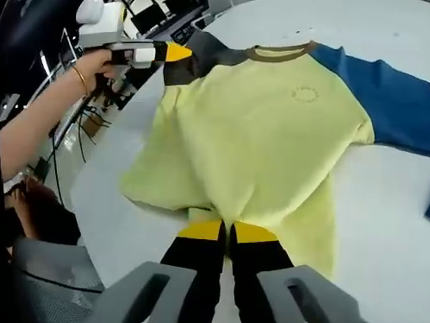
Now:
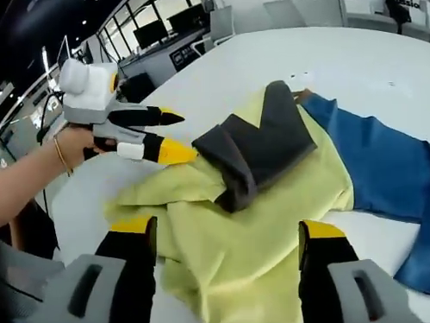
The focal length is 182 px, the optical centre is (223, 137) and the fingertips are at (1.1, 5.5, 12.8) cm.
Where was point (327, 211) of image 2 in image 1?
[347, 144]
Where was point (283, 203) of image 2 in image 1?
[304, 138]
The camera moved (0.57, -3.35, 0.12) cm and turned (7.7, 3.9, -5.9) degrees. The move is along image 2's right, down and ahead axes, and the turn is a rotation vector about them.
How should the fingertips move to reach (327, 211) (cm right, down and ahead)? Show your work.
Match in image 1: (347, 144)
Lens distortion: too large to triangulate
Depth by eye ≈ 13.9 cm
Right of the camera ≈ 9.5 cm
Down from the camera ≈ 6.8 cm
Offset = (right, down, depth) − fingertips = (9.5, 6.8, 13.9) − (1.1, 5.5, 12.8) = (8.4, 1.3, 1.1) cm
If I closed now, would that point be between the fingertips? no
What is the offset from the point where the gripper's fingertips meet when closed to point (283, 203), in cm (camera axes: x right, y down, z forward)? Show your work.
Match in image 1: (304, 138)
Lens distortion: too large to triangulate
Depth by eye ≈ 17.2 cm
Right of the camera ≈ 6.2 cm
Down from the camera ≈ 6.7 cm
Offset = (right, down, depth) − fingertips = (6.2, 6.7, 17.2) − (1.1, 5.5, 12.8) = (5.1, 1.2, 4.4) cm
If I closed now, would that point be between the fingertips? no
